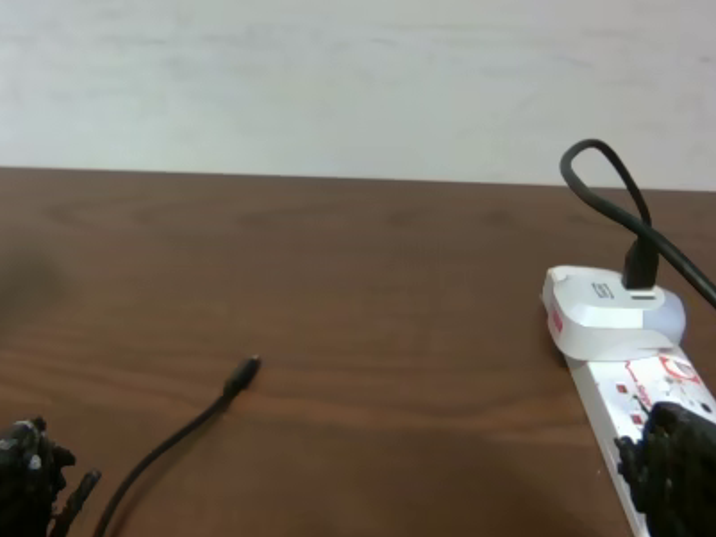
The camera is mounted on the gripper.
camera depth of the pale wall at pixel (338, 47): 21.0 in
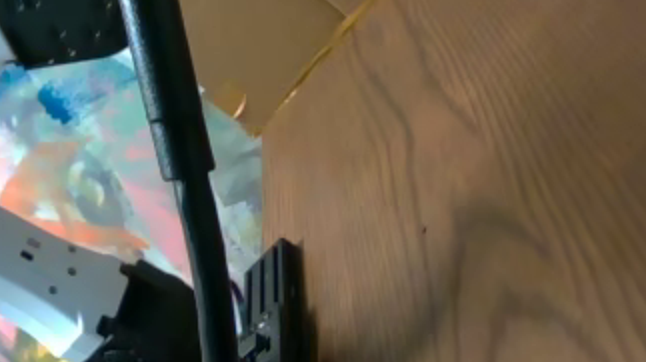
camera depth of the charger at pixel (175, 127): 3.6 in
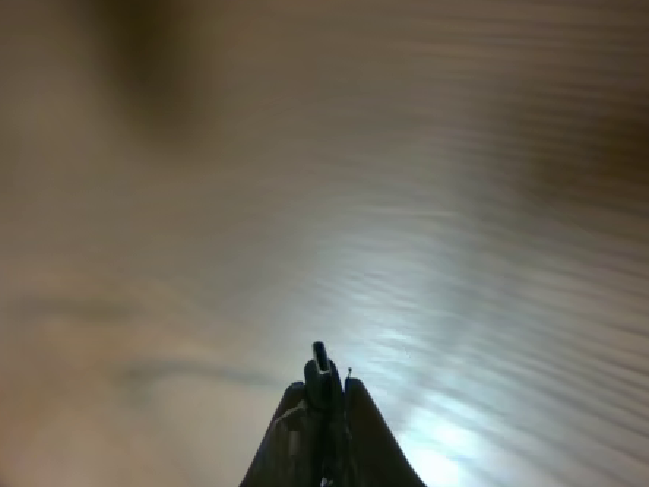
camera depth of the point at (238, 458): 8.6 in
